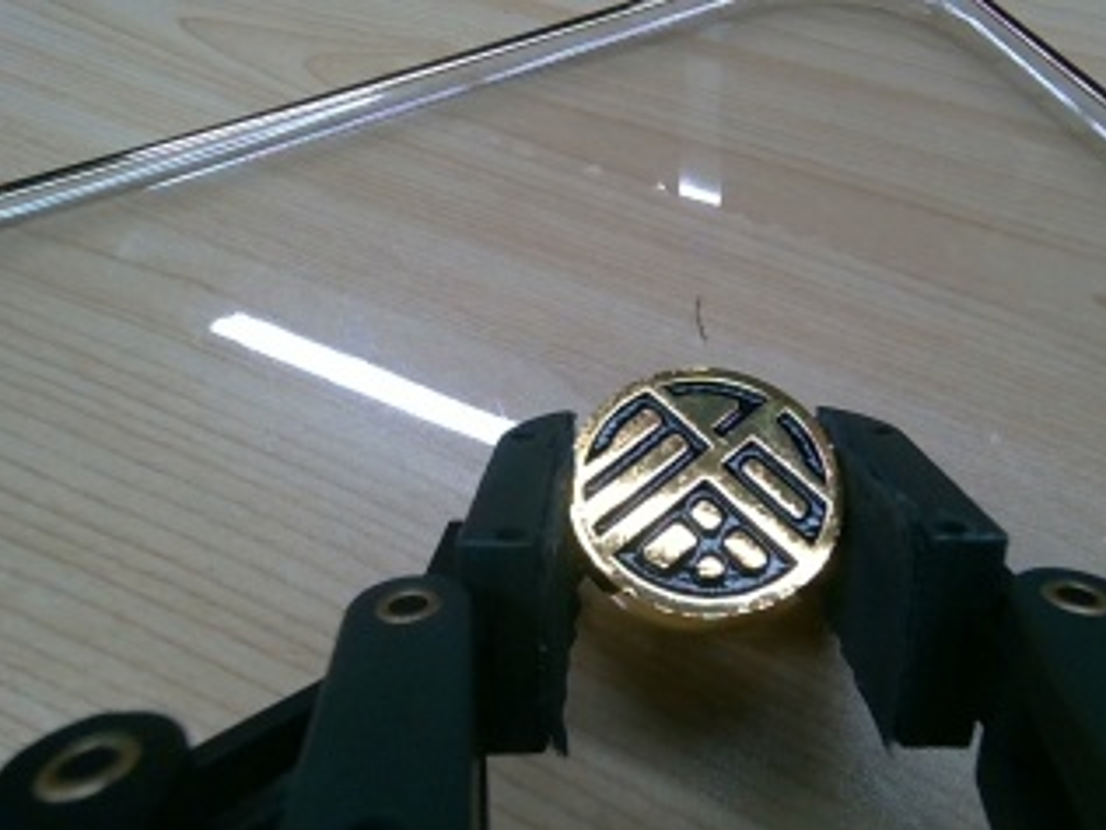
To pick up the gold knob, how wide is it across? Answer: 30 mm
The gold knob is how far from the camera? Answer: 86 mm
